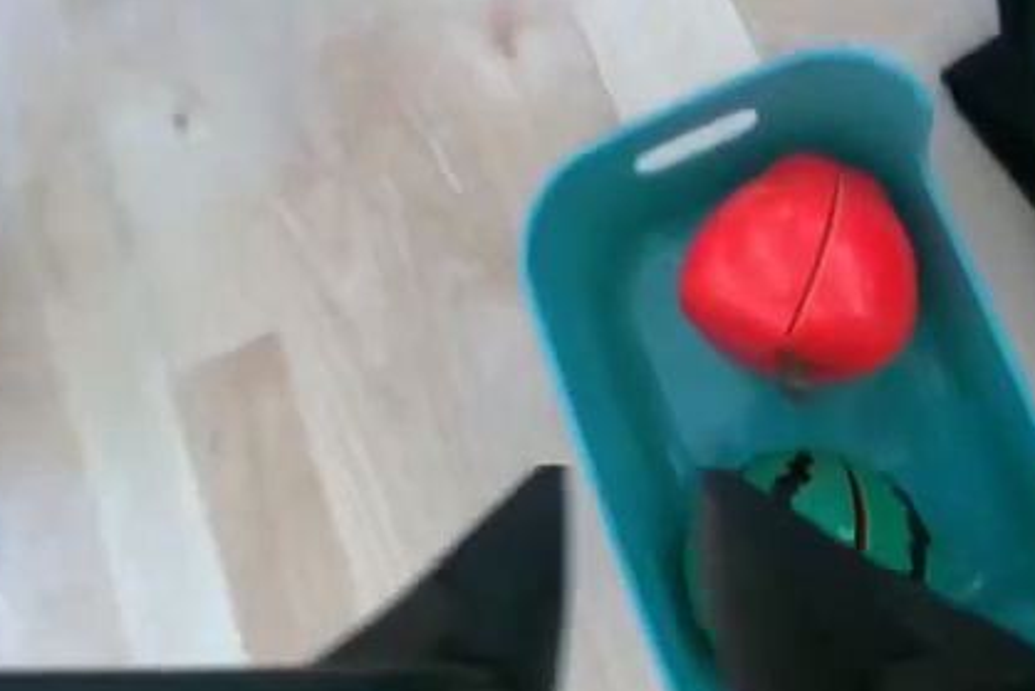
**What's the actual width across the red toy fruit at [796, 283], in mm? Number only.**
53

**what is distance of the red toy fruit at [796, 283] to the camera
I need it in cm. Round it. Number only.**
18

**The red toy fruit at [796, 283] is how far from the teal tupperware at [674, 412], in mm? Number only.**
70

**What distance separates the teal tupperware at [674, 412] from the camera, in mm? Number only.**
238

